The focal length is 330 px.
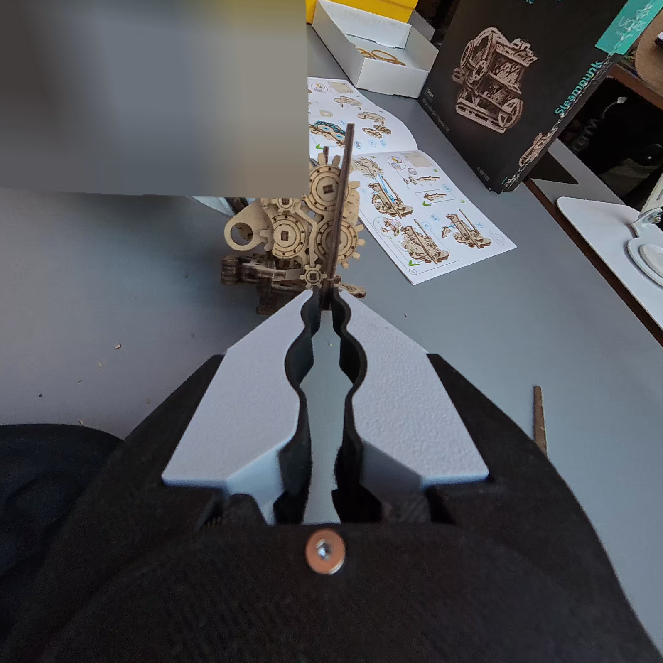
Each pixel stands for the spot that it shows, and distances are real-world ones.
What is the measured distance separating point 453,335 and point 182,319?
17.0 cm

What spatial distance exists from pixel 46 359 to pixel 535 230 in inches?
15.85

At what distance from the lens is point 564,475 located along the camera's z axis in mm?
194

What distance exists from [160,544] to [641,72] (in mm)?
480

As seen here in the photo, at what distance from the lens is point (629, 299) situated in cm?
32.0

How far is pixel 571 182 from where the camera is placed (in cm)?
43.5

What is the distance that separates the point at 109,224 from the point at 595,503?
321 millimetres

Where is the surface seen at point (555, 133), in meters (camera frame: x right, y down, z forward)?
(0.211, -0.188, 0.308)

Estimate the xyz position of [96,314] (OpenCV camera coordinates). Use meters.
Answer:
(-0.117, -0.009, 0.167)

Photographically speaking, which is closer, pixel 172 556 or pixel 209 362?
pixel 172 556

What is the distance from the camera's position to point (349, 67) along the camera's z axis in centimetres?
40.7

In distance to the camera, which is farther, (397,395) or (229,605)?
(397,395)

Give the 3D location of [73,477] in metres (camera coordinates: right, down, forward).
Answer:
(-0.088, 0.050, 0.117)

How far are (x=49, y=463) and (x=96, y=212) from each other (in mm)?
150

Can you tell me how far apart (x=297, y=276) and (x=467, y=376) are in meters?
0.130

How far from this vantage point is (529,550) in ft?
0.181

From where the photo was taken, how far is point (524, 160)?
322mm

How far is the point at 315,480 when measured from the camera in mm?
156

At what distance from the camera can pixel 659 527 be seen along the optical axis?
19.3cm

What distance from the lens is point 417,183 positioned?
1.045 ft
